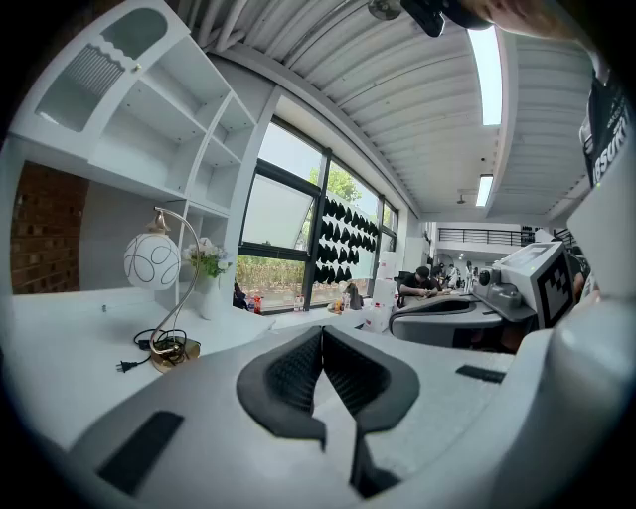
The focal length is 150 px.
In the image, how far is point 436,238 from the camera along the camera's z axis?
539.0cm

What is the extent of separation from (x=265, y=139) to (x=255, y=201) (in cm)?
73.7

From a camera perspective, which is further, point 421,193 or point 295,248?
point 421,193

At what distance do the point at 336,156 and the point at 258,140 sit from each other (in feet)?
4.66

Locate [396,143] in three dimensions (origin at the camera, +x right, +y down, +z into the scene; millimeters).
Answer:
(1187, -1715, 1862)

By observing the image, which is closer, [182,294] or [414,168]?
[182,294]

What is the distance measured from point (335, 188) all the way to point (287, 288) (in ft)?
5.34

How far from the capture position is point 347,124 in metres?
1.56

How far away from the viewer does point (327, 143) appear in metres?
1.81

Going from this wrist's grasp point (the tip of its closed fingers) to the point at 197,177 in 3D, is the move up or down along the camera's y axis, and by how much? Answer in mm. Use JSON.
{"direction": "up", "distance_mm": 516}

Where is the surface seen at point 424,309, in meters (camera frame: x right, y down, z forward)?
(0.117, 0.061, 0.141)

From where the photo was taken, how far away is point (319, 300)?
7.093 ft

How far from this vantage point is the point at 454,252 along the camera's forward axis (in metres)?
4.84

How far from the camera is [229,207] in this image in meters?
0.76

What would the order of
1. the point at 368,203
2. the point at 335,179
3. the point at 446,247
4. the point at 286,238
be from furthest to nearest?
1. the point at 446,247
2. the point at 368,203
3. the point at 335,179
4. the point at 286,238

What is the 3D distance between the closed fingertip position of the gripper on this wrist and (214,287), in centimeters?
67.6

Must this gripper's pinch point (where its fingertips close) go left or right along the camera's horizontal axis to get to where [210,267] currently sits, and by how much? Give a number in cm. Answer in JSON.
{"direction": "left", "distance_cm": 42.3}

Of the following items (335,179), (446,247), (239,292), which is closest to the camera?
(239,292)

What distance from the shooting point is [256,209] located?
1415 millimetres

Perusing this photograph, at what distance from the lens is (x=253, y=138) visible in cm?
97.2

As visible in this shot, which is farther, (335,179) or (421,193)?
(421,193)

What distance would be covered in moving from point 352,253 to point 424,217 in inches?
132.60

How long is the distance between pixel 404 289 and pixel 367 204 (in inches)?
68.97

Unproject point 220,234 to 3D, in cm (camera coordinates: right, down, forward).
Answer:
(-56.3, -11.8, 76.6)

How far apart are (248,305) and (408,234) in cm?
401.8

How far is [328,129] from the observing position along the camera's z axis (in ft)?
5.04

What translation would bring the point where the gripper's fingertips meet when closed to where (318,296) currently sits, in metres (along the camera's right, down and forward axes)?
(-0.014, 0.560, 2.035)
